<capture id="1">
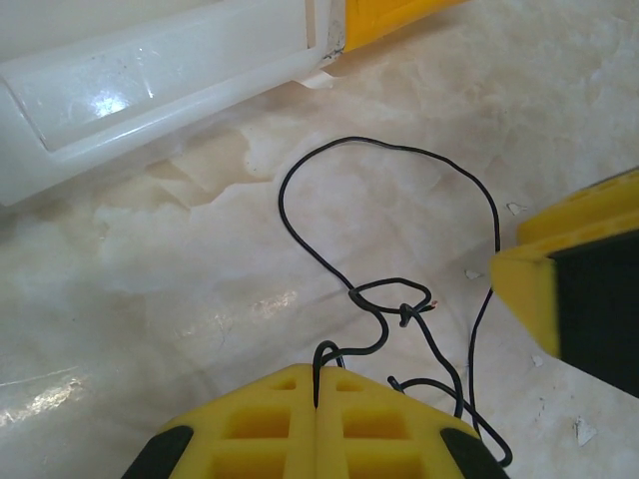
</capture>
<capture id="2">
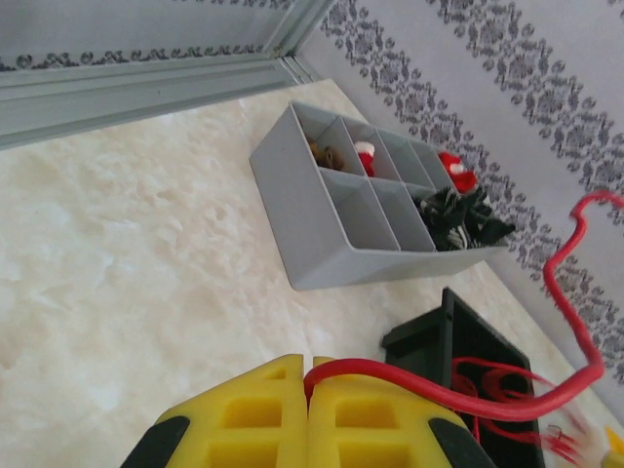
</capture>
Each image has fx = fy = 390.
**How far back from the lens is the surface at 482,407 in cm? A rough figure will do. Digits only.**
7

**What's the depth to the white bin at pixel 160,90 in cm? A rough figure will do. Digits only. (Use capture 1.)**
10

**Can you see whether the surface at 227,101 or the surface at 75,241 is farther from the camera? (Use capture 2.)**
surface at 227,101

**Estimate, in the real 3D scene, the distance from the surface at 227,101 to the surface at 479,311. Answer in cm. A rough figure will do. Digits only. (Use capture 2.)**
42

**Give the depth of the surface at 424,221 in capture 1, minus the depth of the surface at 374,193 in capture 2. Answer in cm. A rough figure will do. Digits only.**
-17

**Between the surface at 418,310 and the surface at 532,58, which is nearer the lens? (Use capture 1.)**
surface at 418,310

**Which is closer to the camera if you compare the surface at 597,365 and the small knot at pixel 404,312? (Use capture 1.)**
surface at 597,365

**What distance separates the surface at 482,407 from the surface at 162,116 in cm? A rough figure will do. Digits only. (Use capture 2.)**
36

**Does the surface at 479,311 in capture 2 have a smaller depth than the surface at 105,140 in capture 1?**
no

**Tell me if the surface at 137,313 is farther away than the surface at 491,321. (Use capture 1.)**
no

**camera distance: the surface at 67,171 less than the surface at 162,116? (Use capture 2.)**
yes

